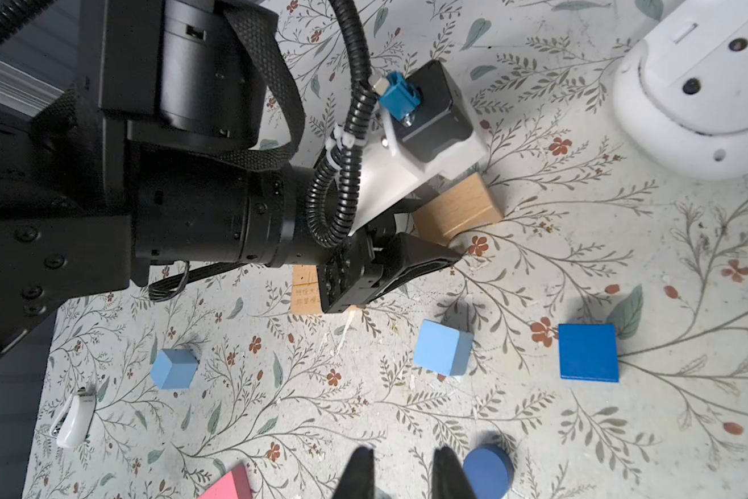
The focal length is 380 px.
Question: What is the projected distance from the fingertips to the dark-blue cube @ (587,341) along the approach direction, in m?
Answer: 0.110 meters

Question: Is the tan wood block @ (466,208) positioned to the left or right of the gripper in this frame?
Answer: right

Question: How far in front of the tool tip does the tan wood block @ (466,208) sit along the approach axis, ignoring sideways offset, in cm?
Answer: 19.5 centimeters

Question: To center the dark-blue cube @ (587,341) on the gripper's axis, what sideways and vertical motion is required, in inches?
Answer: right by 4.2 inches, down by 2.1 inches

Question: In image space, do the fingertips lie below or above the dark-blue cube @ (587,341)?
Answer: below

